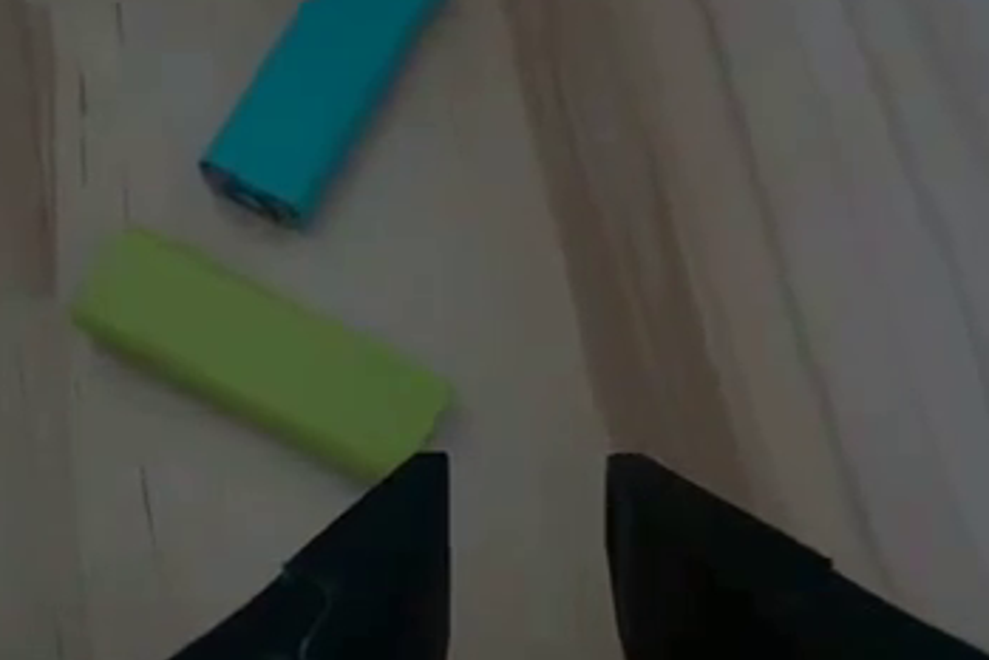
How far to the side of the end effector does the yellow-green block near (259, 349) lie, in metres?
left: 0.046 m
